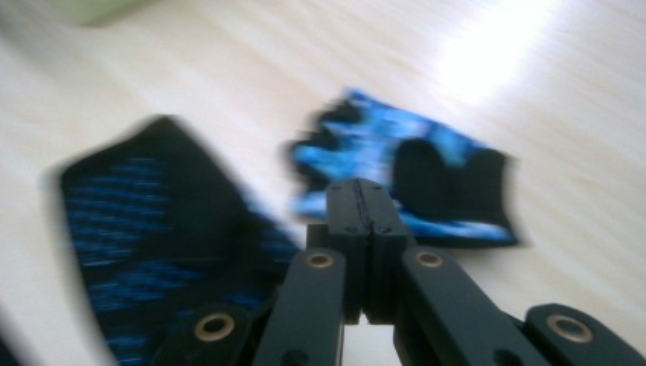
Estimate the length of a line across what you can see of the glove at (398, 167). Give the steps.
True size ≈ 12.4 cm
Edges: (293, 143), (502, 192)
Size in pixels = √((502 - 293)² + (192 - 143)²) = 215 px
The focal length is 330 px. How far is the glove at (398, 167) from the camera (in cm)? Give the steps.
Distance from the camera = focal length × true size / size in pixels = 330 × 12.4 / 215 = 19.0 cm
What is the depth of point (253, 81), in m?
0.216
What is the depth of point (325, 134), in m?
0.200
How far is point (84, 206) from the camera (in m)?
0.164
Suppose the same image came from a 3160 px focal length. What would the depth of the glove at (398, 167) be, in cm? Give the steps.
Distance from the camera = focal length × true size / size in pixels = 3160 × 12.4 / 215 = 182.3 cm
